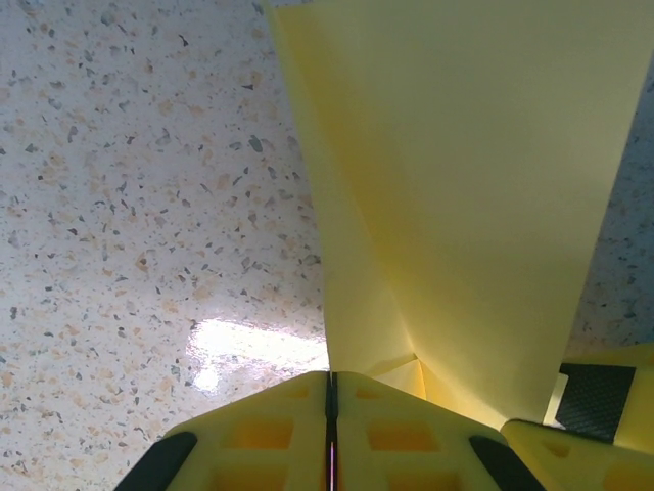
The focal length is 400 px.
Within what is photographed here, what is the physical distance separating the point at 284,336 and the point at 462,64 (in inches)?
3.81

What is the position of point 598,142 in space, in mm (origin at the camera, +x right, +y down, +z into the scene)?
(79, -30, 115)

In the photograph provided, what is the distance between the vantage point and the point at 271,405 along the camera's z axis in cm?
7.2

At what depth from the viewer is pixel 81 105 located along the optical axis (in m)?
0.115

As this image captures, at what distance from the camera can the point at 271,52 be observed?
0.365 feet

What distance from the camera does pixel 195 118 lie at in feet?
0.378

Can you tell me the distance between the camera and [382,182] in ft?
0.388

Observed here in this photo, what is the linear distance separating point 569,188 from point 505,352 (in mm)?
55

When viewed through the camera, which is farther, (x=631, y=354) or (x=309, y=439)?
(x=631, y=354)

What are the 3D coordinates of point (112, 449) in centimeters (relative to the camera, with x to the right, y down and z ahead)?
(-7.6, 7.2, 13.9)

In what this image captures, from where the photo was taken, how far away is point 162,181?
4.70 inches

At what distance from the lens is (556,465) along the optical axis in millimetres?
74

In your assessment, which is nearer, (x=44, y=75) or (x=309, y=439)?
(x=309, y=439)

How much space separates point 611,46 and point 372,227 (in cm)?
8.2

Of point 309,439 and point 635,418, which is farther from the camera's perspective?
point 635,418

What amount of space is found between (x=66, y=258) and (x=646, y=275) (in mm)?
183

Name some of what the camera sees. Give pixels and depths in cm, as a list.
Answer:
- paper (460,205): 11.9 cm

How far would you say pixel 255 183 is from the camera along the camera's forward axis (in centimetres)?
11.9
